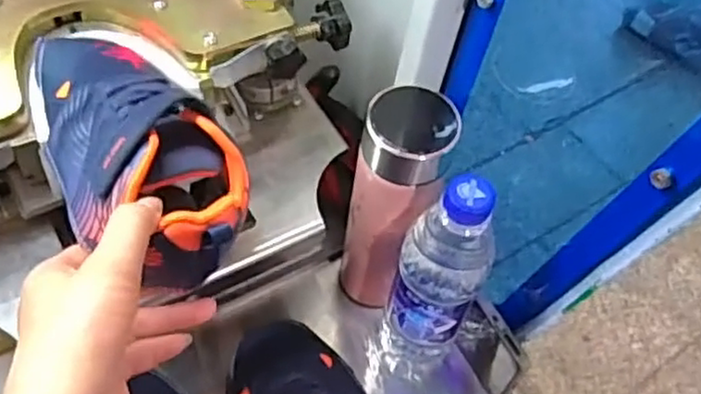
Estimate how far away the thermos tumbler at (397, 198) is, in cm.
54.9
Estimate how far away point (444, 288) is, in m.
0.495
